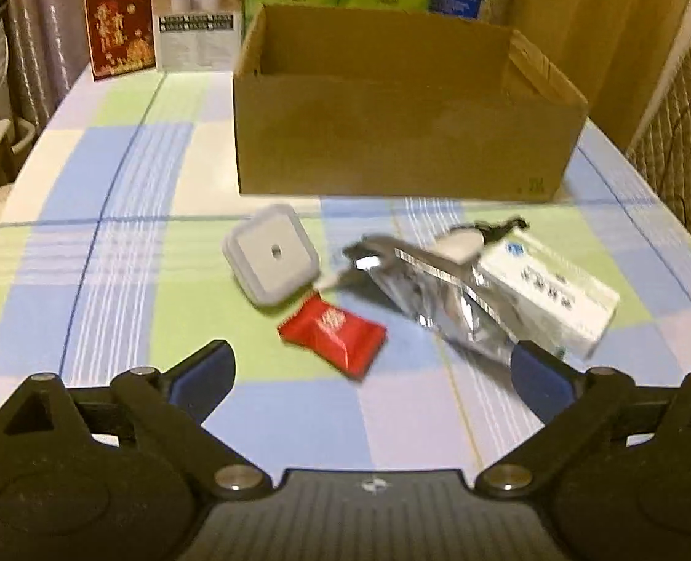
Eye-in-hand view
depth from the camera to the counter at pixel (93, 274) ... 35.5 centimetres.
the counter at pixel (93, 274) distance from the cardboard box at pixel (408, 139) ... 30.5 centimetres.
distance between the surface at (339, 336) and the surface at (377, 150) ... 18.2 centimetres.
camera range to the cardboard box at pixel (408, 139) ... 39.6 centimetres.
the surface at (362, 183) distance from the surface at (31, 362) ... 33.8 centimetres.
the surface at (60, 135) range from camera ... 47.5 centimetres.
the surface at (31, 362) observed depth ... 29.1 centimetres.
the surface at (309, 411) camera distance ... 30.0 centimetres.
